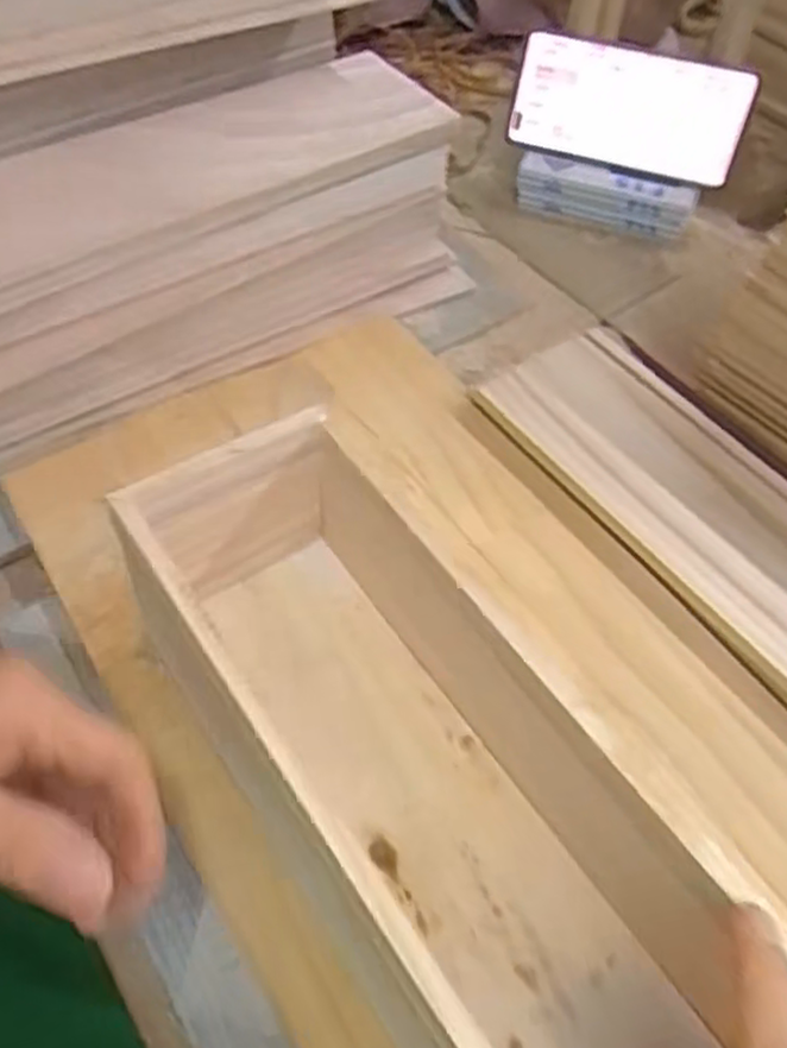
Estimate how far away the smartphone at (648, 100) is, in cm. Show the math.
Edges: (514, 86), (743, 135)
Actual size parallel to the image plane ≈ 16.3 cm
Size in pixels = sqrt((743 - 514)^2 + (135 - 86)^2) = 234 px
Focal length ≈ 840 px
Depth = focal length * actual size / size in pixels = 840 * 16.3 / 234 = 58.5 cm
